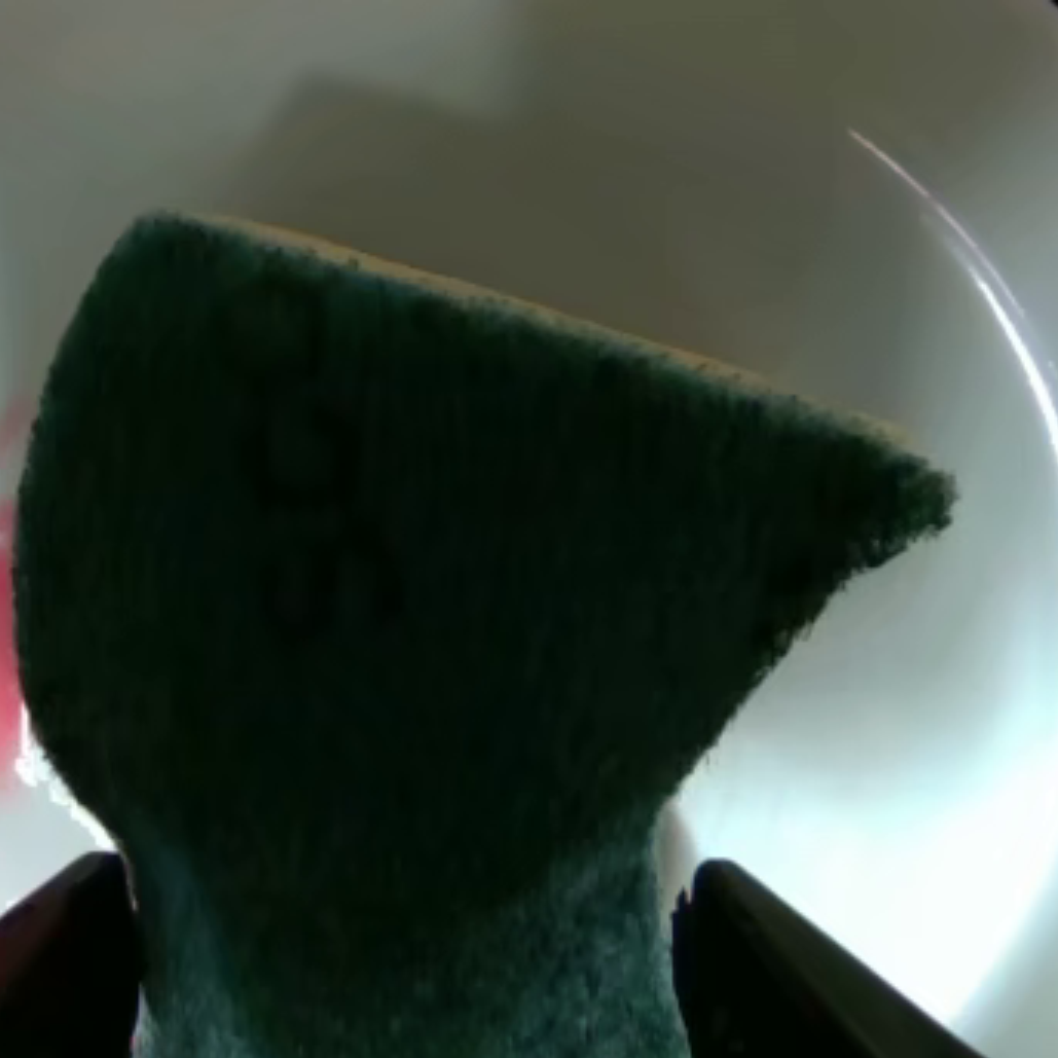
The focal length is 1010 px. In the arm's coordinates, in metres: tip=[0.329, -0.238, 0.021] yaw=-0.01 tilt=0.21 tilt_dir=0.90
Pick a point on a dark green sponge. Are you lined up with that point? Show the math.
Dark green sponge: at (402, 621)
Spot straight below the gripper: (398, 911)
Error right in the image ≈ -0.001 m
Error up in the image ≈ 0.033 m
Image right, in the arm's axes = (cos(yaw), sin(yaw)) = (cos(-0.01), sin(-0.01)) = (1.000, -0.010)
Image up, in the arm's axes = (-sin(yaw), cos(yaw)) = (0.010, 1.000)
Move = error right × image right + error up × image up = -0.001 × (1.000, -0.010) + 0.033 × (0.010, 1.000) = (-0.001, 0.033) m
New position = tip + move = (0.329, -0.238) + (-0.001, 0.033) = (0.328, -0.205) m
Distance to move = √((-0.001)² + 0.033²) = 0.033 m
Lined up (within 0.02 m)? 0.033 ≥ 0.02, so no
